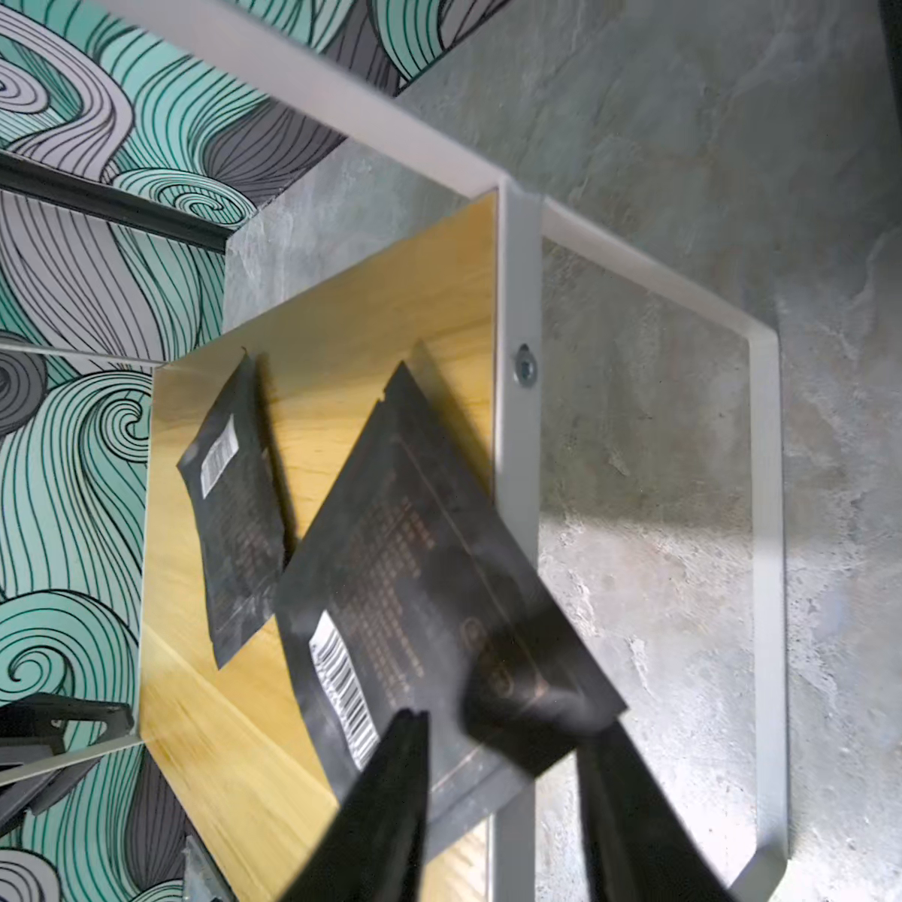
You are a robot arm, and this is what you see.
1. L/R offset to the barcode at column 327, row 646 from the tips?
Should be 4.2 cm to the left.
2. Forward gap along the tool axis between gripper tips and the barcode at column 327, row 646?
Approx. 3.0 cm.
